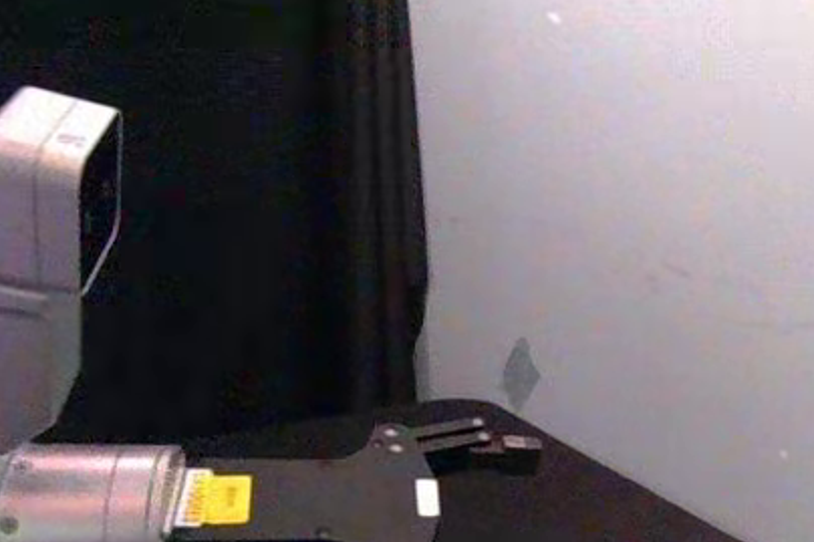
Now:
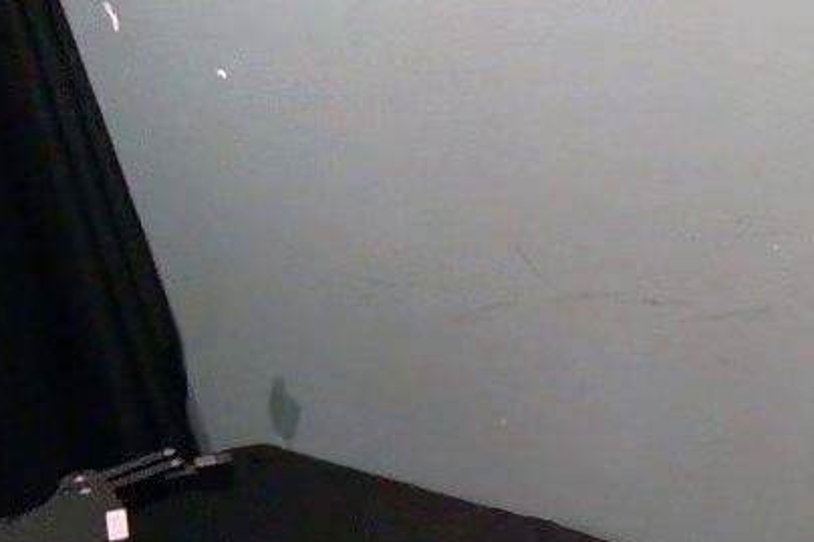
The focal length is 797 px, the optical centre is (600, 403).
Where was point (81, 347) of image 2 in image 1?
[339, 266]
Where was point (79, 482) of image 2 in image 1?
[390, 436]
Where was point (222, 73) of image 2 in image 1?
[553, 17]
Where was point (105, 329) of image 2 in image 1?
[365, 254]
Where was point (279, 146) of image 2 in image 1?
[597, 103]
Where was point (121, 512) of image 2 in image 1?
[432, 484]
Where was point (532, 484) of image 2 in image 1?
[798, 529]
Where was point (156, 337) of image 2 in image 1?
[407, 271]
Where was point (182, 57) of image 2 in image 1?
out of view
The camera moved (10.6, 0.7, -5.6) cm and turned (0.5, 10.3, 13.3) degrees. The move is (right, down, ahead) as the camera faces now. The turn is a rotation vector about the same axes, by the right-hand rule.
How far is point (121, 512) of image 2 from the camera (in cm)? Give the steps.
Same point in image 1: (432, 484)
Lens distortion: small
Without the rotation = (432, 484) rotated by (-0.5, -10.3, -13.3) degrees = (302, 551)
Disparity in x = 302 - 121 = 181 px
Pixels from centre = 302 - 600 = -298 px
Depth = (focal length × move right - pixels from centre × move ahead) / disparity = (797 × 10.6 - (-298) × (-5.6)) / 181 = (8448.2 - 1668.8) / 181 = 6779.4 / 181 = 37.5 cm
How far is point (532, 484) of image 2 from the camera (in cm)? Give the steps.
Same point in image 1: (798, 529)
Lens distortion: small
Without the rotation = (798, 529) rotated by (-0.5, -10.3, -13.3) degrees = (676, 501)
Disparity in x = 676 - 532 = 144 px
Pixels from centre = 676 - 600 = 76 px
Depth = (focal length × move right - pixels from centre × move ahead) / disparity = (797 × 10.6 - 76 × (-5.6)) / 144 = (8448.2 - (-425.6)) / 144 = 8873.8 / 144 = 61.6 cm
